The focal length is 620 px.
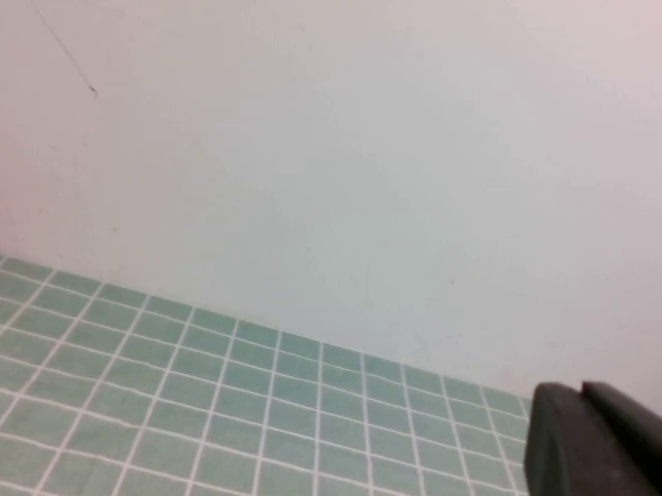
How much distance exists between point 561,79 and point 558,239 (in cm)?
15.9

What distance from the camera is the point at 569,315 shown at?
670mm

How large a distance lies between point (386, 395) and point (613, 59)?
0.375 m

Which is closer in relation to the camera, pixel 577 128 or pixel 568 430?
pixel 568 430

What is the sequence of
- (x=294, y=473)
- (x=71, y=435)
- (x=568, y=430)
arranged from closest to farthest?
(x=568, y=430)
(x=71, y=435)
(x=294, y=473)

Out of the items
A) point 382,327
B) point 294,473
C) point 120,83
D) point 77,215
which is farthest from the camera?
point 382,327

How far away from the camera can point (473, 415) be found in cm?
65.7

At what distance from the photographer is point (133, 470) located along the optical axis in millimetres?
449

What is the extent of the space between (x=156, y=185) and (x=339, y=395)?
0.270 m

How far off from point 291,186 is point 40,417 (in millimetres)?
292

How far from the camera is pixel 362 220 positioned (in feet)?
2.025

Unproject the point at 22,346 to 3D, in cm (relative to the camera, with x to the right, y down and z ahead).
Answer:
(-24.8, 7.6, 52.2)

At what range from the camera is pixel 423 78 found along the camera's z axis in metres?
0.551

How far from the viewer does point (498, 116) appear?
568 millimetres

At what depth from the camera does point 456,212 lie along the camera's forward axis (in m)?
0.612

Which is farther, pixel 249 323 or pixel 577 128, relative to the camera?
pixel 249 323

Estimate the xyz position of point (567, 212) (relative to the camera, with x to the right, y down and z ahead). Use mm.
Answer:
(238, -42, 612)

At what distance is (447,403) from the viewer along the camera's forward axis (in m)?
0.659

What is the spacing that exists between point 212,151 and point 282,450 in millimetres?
277

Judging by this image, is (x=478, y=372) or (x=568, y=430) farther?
(x=478, y=372)

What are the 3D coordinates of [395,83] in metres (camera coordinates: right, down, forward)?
(0.065, -0.153, 0.554)

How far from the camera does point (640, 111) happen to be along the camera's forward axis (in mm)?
566

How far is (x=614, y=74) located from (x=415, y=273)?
0.256 meters
